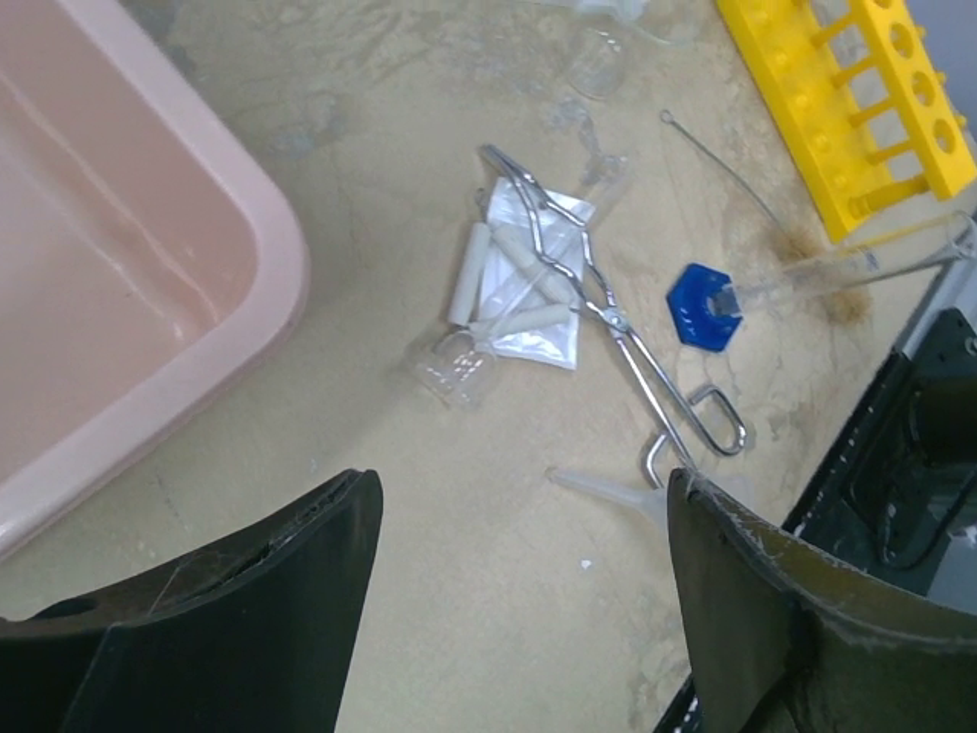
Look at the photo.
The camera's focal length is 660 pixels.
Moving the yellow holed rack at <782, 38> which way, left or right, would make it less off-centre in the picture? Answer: Left.
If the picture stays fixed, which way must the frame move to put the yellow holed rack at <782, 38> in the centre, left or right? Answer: Right.
